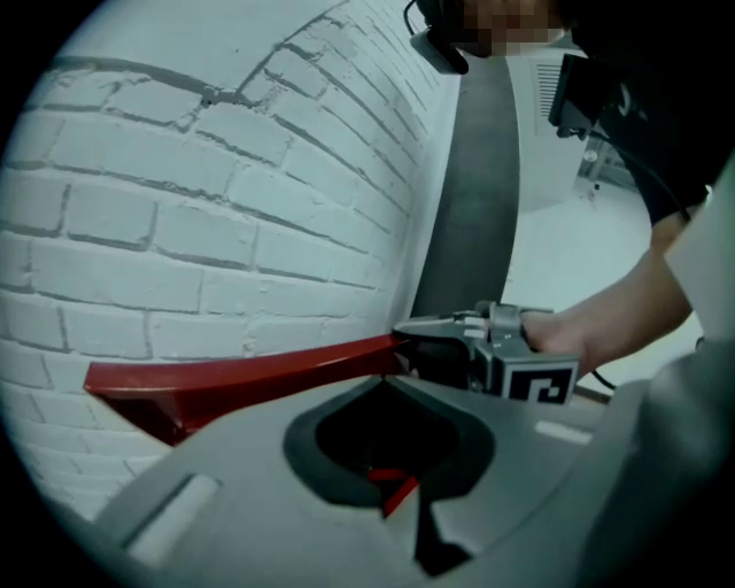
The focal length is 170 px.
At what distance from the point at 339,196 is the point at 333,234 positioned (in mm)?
60

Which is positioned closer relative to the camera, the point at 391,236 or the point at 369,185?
the point at 369,185

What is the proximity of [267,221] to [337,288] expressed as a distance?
0.153 metres

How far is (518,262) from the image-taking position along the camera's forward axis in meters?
2.410

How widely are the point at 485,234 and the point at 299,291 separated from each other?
409mm

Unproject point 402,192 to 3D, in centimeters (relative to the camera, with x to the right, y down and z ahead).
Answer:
(6.9, -22.4, 34.8)

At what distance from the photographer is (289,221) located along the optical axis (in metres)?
0.203

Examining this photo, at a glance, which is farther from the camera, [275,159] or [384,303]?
[384,303]

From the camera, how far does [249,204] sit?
0.529ft

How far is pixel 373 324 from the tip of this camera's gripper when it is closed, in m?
0.288

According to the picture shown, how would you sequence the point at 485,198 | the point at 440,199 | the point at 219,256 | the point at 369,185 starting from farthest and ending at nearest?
the point at 440,199, the point at 485,198, the point at 369,185, the point at 219,256

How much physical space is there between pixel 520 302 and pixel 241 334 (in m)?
3.427

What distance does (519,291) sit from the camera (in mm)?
2384

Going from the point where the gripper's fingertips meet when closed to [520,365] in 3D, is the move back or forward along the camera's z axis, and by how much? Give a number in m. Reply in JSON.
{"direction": "back", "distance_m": 0.020}

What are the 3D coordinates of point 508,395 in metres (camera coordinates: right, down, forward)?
(0.096, 0.072, 0.092)

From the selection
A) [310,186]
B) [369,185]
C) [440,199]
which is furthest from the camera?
[440,199]

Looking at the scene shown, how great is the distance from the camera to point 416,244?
0.425 metres

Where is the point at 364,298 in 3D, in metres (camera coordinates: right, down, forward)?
(-0.013, 0.009, 0.353)

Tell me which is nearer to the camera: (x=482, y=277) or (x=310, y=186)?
(x=310, y=186)

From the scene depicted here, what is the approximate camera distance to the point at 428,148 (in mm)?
372

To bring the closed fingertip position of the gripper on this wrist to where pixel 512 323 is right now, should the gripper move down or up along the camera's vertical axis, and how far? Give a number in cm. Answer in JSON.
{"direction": "up", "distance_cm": 2.6}

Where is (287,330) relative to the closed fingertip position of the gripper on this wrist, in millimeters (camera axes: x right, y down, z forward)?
(-133, 2, 131)

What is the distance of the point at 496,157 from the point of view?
317mm

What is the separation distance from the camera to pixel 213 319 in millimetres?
160

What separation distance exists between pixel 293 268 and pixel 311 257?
0.104ft

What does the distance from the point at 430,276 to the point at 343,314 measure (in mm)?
247

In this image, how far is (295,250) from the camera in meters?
0.221
